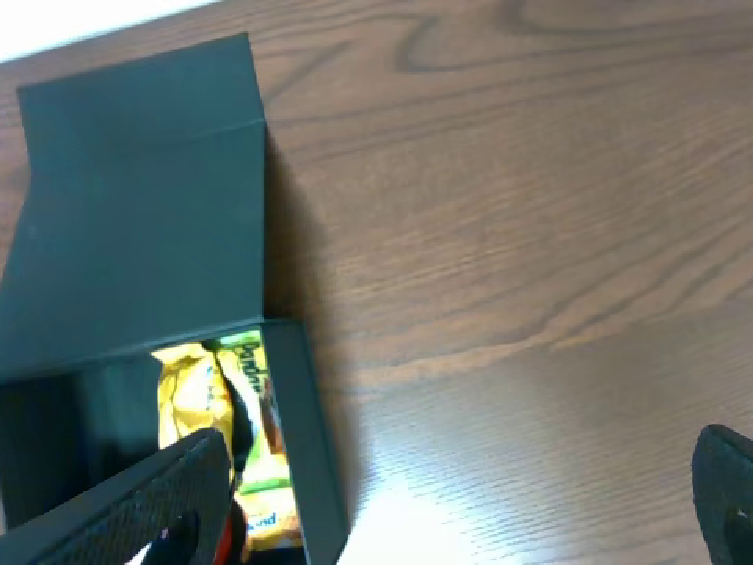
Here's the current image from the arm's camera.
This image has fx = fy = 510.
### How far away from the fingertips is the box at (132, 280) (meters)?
0.346 m.

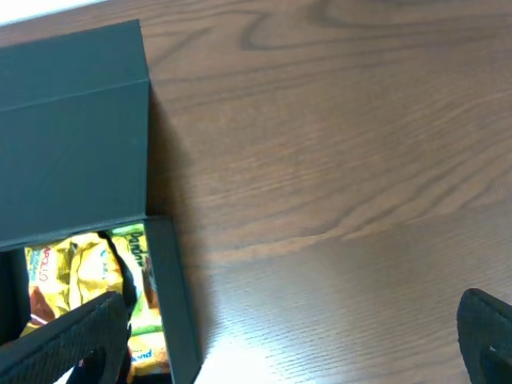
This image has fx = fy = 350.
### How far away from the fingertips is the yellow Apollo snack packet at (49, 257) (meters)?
0.379 m.

